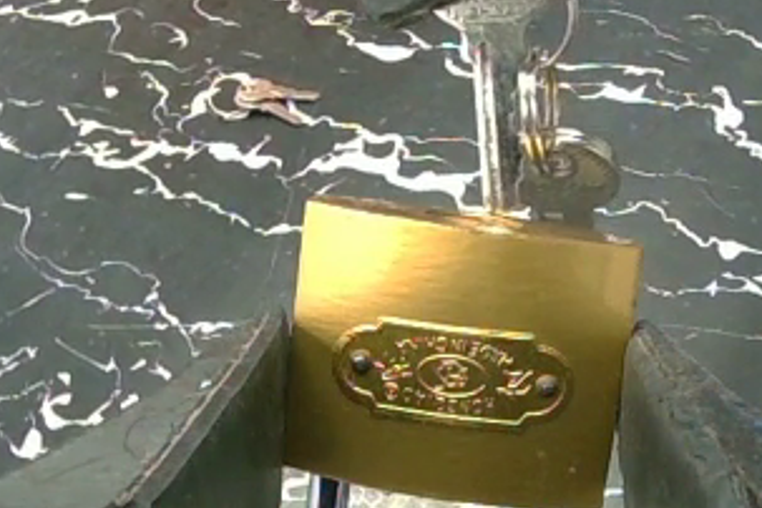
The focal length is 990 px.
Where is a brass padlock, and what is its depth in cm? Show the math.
Pixel: (458, 340)
Opposite edges: (293, 336), (620, 376)
Apparent span = √((620 - 293)² + (376 - 336)²) = 329 px
Physical span ≈ 4.6 cm
Distance = focal length · physical span / apparent span = 990 · 4.6 / 329 = 13.8 cm
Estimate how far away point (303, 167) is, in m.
0.364
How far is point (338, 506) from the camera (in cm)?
14.9
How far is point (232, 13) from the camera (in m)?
0.437
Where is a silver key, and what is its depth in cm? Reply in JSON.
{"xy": [579, 179], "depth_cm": 15.1}
